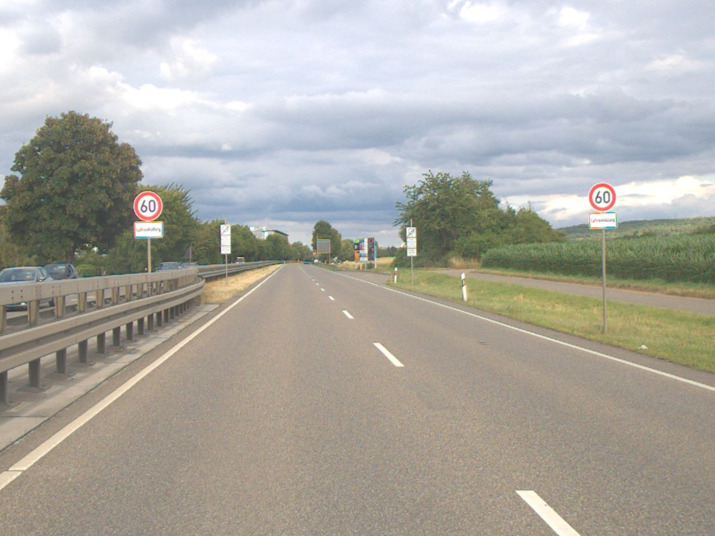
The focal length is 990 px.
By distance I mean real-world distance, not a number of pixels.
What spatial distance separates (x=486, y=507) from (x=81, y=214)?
7546cm

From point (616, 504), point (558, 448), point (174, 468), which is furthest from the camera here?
point (558, 448)

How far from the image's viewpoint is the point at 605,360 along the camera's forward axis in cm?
1511

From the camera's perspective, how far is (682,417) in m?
9.74

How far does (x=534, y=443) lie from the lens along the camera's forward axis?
8.42 m

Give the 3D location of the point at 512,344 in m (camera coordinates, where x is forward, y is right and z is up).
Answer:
(18.14, 2.80, -1.33)

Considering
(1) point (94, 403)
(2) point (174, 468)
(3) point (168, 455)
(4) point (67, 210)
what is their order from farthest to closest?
(4) point (67, 210), (1) point (94, 403), (3) point (168, 455), (2) point (174, 468)

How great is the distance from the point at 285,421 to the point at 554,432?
2.48 metres

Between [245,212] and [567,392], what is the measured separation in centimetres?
4934

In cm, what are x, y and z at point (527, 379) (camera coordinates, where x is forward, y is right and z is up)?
(1283, 218, -137)

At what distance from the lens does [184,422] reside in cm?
921

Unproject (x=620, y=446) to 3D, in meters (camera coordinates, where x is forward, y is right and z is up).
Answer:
(8.36, 2.19, -1.42)

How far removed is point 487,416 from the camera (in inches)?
387

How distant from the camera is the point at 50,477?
6789 millimetres

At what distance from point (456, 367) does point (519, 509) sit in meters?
8.06

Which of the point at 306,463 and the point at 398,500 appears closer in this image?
the point at 398,500

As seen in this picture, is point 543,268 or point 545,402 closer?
point 545,402

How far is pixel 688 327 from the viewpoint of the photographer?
22.9m

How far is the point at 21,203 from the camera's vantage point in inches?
3074

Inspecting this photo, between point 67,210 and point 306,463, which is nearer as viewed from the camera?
point 306,463

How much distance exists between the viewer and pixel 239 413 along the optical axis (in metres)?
9.69

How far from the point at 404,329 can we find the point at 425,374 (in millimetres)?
8291

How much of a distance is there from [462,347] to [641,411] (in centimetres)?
757
